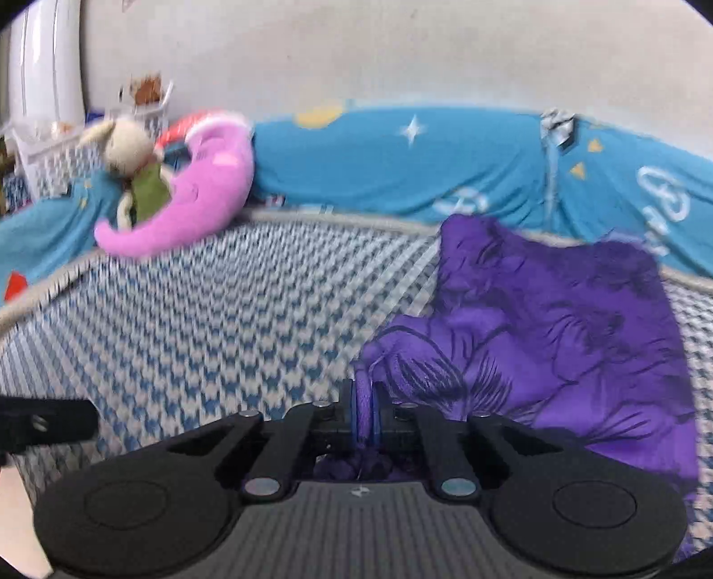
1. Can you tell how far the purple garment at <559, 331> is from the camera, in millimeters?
The depth is 183 mm.
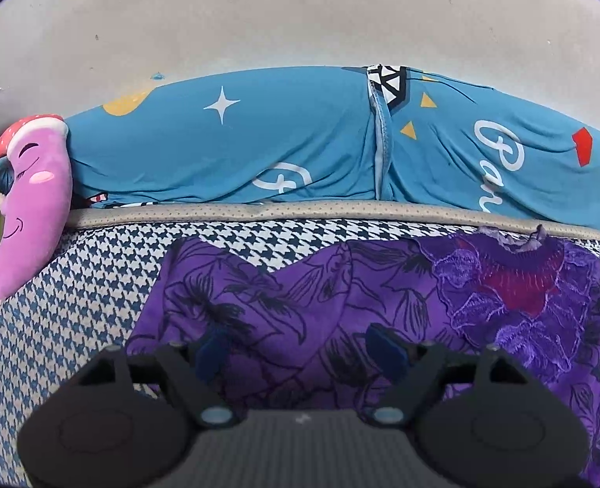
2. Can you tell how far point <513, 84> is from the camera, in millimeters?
The depth is 310 mm.
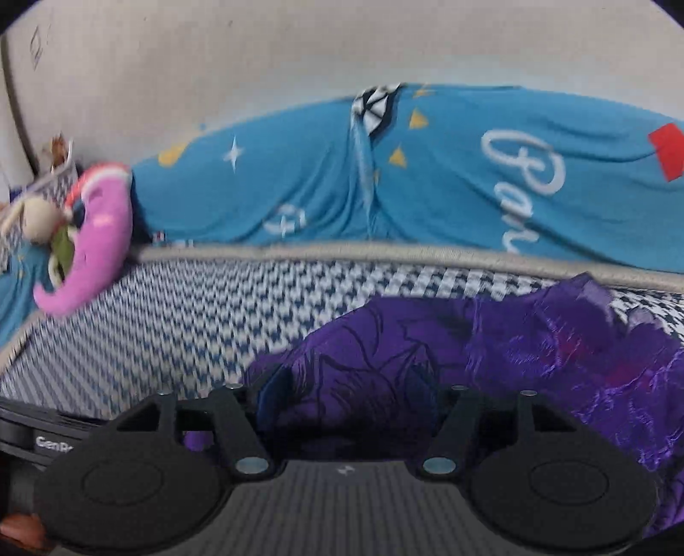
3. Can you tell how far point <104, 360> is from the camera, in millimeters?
The depth is 337 mm.
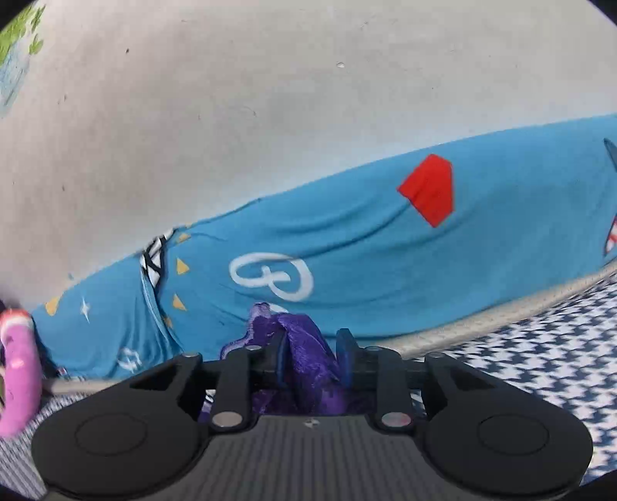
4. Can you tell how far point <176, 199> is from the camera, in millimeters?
The depth is 367 mm.
